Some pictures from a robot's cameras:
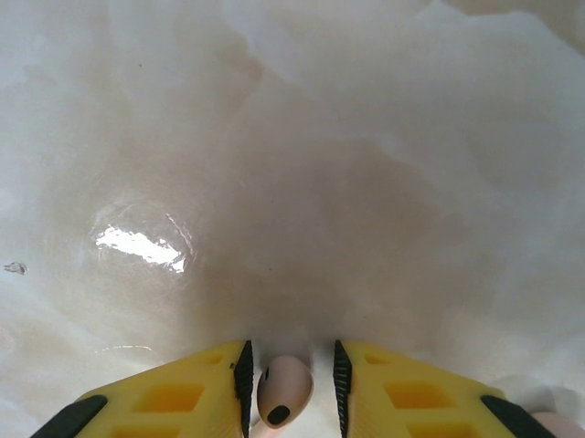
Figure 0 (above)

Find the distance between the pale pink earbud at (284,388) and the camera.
Around 8.5 centimetres.
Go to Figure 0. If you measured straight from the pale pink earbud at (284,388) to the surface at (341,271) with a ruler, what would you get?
Best guess: 3.1 centimetres.
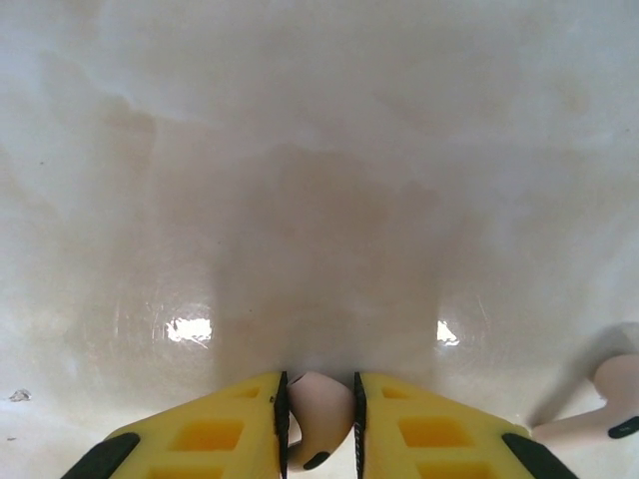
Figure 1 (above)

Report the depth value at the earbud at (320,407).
8.7 centimetres from the camera.
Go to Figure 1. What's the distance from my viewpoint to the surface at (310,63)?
7.1 centimetres or so.
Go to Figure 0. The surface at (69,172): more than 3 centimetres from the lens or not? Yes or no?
Yes.
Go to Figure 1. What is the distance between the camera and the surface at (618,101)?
7.2 centimetres, roughly.
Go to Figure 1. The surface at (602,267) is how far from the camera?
The surface at (602,267) sits about 8.3 centimetres away.
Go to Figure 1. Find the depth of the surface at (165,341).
Maybe 9.0 centimetres.
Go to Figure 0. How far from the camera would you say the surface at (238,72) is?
That's 7.1 centimetres.
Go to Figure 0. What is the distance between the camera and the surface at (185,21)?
Depth: 6.9 centimetres.
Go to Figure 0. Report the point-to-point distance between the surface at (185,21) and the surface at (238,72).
roughly 1.4 centimetres
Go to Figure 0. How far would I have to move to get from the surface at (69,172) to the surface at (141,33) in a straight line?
About 3.4 centimetres, straight-line.
